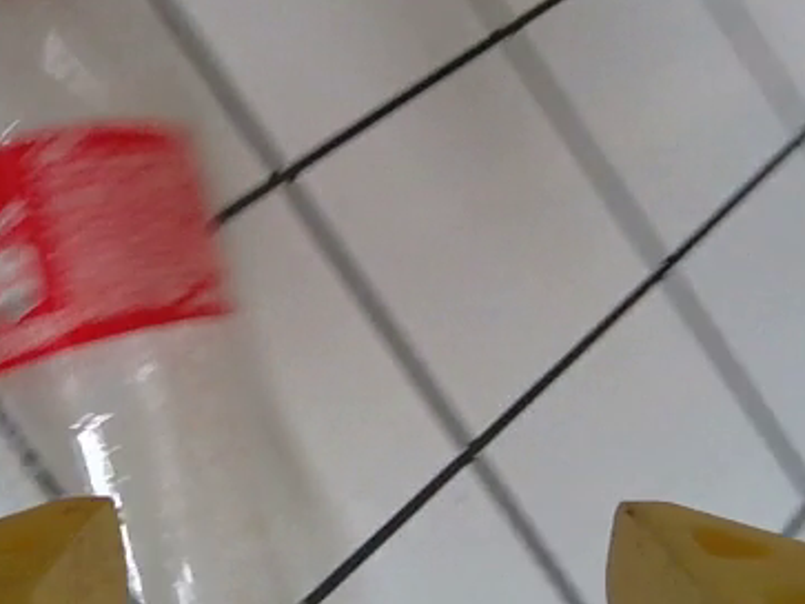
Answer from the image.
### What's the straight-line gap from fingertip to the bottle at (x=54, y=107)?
179 millimeters

